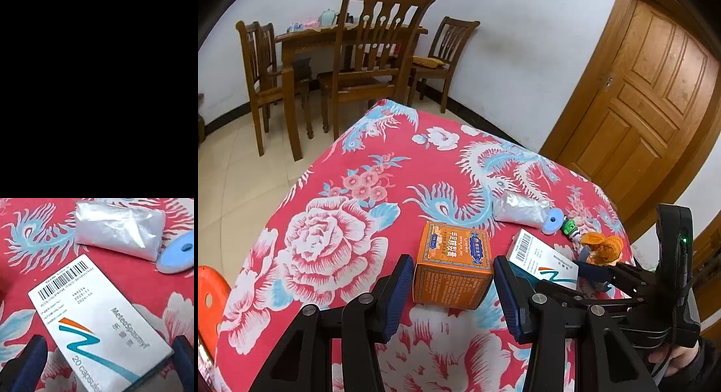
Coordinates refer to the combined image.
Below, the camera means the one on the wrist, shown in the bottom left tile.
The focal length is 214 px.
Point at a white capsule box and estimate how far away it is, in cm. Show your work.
Position in the image: (100, 330)
Endpoints: (62, 354), (131, 304)
Apparent span = √((131 - 62)² + (354 - 304)²) = 85 px
Physical span ≈ 4.9 cm
Distance = focal length × physical span / apparent span = 214 × 4.9 / 85 = 12.3 cm
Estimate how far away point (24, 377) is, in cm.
8.1
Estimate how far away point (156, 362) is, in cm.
10.3
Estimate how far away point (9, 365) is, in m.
0.083
